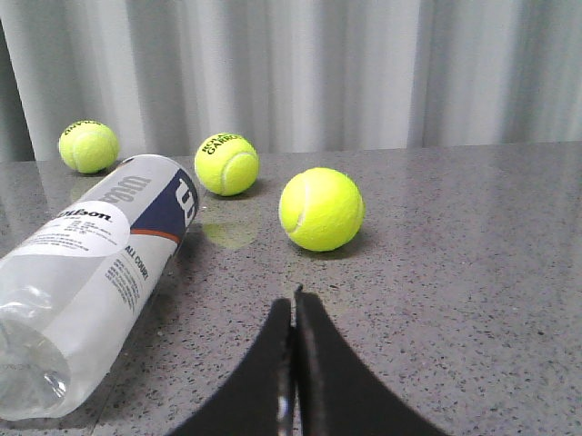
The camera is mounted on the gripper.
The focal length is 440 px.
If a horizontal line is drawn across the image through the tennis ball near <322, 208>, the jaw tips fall below it.
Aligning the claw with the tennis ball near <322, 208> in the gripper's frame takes 0.9 inches right and 1.6 inches down.
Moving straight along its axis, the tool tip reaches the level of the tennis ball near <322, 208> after 7.8 inches.
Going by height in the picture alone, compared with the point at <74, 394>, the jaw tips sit higher.
